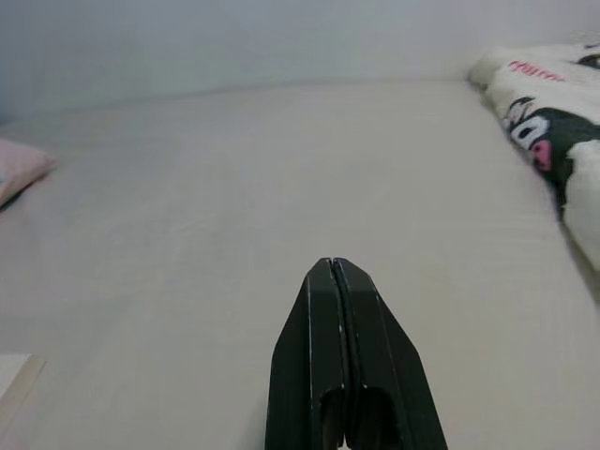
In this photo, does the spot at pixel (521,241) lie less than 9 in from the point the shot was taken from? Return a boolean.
False
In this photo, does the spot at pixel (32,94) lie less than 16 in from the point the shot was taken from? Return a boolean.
False
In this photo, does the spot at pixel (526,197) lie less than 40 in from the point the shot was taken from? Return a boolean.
True
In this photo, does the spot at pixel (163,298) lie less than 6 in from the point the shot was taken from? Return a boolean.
False
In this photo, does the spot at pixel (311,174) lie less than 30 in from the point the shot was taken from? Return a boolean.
True
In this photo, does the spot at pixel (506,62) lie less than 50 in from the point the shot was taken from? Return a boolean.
True
